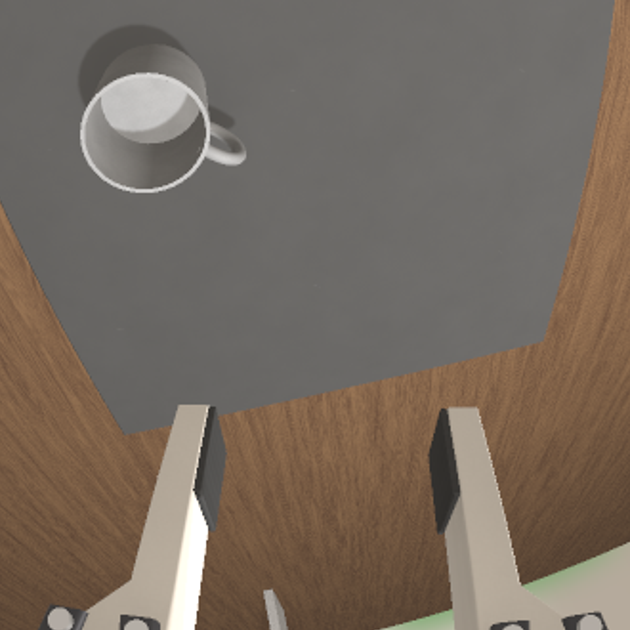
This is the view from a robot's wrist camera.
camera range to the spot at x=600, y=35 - 42.5 centimetres
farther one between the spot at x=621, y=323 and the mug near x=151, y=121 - the spot at x=621, y=323
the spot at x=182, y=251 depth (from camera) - 50.3 centimetres
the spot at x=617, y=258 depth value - 153.8 centimetres
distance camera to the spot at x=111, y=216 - 46.1 centimetres
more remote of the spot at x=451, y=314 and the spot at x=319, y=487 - the spot at x=319, y=487
